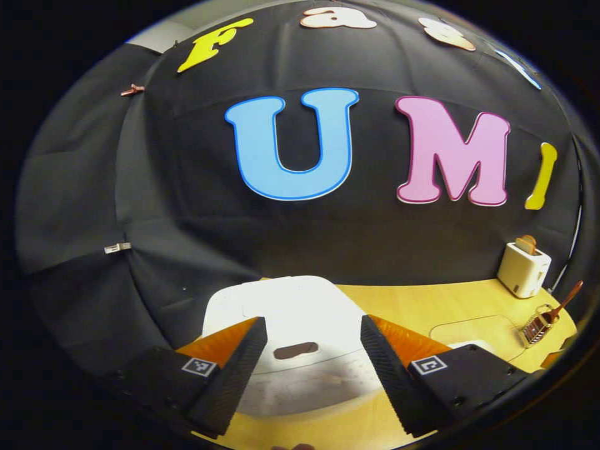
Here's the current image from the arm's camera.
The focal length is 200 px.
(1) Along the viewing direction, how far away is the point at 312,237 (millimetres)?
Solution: Its depth is about 555 millimetres.
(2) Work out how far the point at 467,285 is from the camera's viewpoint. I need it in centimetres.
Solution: Depth: 50.1 centimetres.
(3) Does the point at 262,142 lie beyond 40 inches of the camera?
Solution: No.
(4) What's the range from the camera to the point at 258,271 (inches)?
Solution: The depth is 26.3 inches.
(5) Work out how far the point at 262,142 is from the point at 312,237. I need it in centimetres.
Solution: Best guess: 31.8 centimetres.
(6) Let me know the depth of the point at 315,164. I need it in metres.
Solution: It's about 0.455 metres away.
